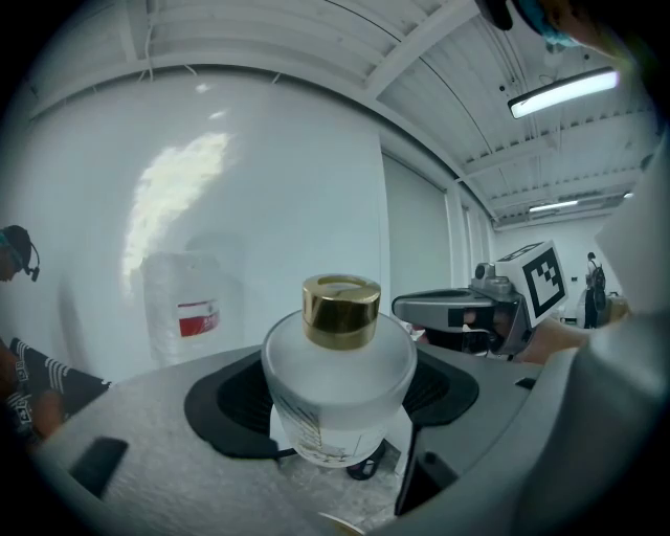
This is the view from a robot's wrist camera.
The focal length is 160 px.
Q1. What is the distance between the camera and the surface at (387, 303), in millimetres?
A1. About 1064 millimetres.

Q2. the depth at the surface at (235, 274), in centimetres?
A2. About 65.3 centimetres.

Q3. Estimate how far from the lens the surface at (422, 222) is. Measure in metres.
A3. Around 1.635 metres.

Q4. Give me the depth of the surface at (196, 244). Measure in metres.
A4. I'd estimate 0.574 metres.

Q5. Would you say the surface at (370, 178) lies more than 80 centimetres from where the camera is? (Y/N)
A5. Y

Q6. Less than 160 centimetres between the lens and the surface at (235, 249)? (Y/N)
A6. Y

